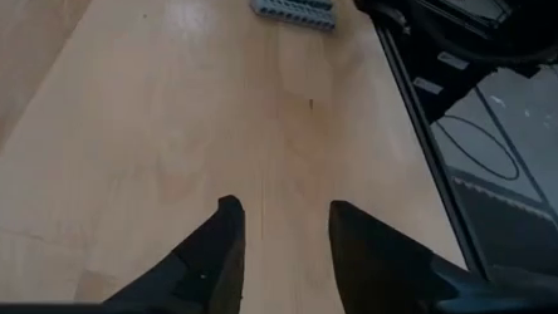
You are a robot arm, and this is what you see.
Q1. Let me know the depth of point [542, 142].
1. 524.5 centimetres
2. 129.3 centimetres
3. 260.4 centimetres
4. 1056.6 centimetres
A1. 3. 260.4 centimetres

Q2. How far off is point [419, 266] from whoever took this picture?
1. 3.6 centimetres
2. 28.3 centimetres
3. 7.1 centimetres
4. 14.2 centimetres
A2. 3. 7.1 centimetres

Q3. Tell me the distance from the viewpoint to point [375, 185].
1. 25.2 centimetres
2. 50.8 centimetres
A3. 1. 25.2 centimetres

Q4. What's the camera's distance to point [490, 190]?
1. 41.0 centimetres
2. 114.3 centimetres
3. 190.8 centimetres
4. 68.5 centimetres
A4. 3. 190.8 centimetres

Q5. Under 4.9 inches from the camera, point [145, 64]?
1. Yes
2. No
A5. 2. No

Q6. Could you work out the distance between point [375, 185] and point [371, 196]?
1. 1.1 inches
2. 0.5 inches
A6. 2. 0.5 inches

